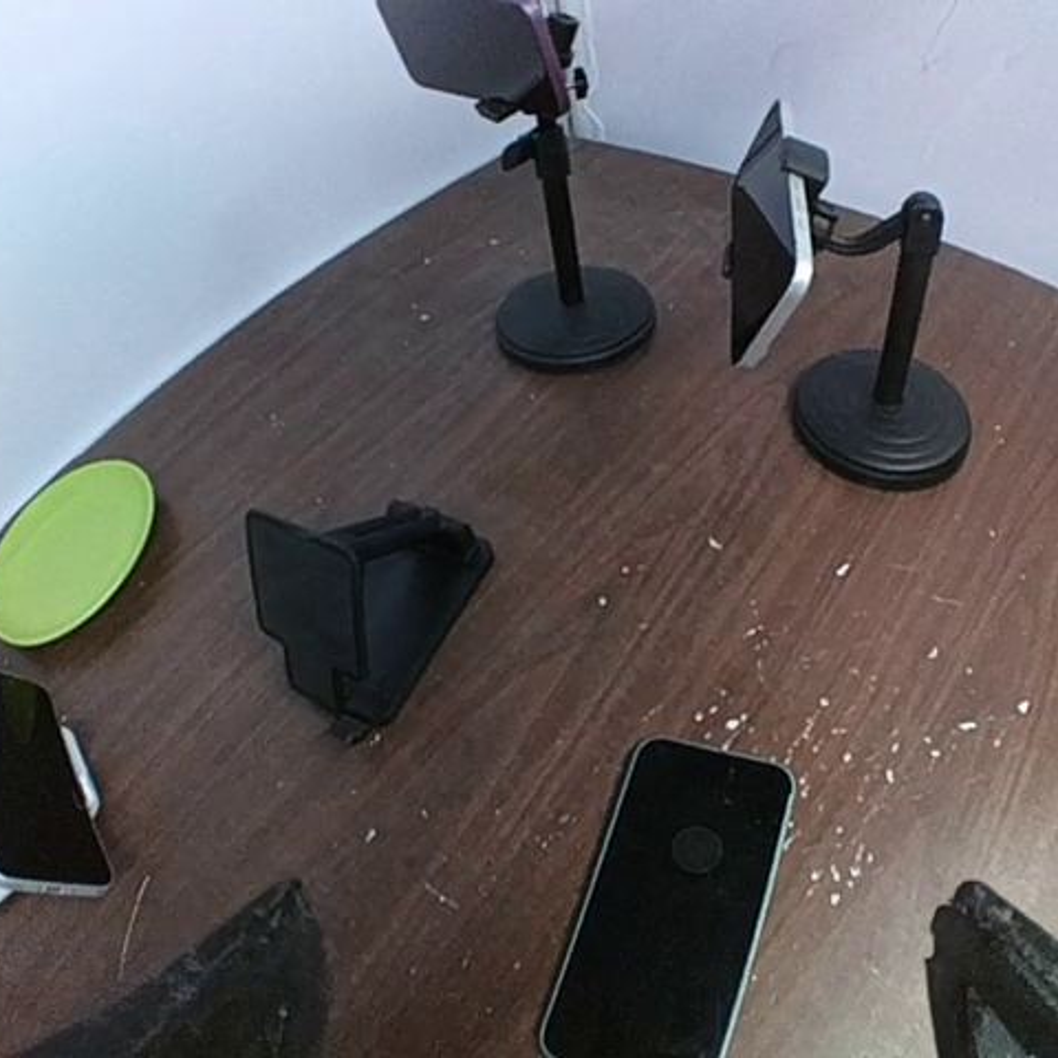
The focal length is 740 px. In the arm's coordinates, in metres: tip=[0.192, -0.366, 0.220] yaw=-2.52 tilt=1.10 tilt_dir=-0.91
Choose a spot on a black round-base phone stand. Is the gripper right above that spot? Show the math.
Black round-base phone stand: pixel (882, 419)
Where the gripper would land: (666, 1013)
Offset right in the picture ≈ 0.135 m
Offset up in the picture ≈ 0.300 m
Picture right, in the arm's axes = (cos(yaw), sin(yaw)) = (cos(-2.52), sin(-2.52)) = (-0.813, -0.582)
Picture up, in the arm's axes = (-sin(yaw), cos(yaw)) = (0.582, -0.813)
Move = offset right * picture right + offset up * picture up = 0.135 * (-0.813, -0.582) + 0.300 * (0.582, -0.813) = (0.065, -0.322) m
Target = tip + move = (0.192, -0.366) + (0.065, -0.322) = (0.257, -0.688) m
Length of the move = sqrt(0.065^2 + (-0.322)^2) = 0.328 m
Lined up (within 0.02 m)? 0.328 >= 0.02, so no
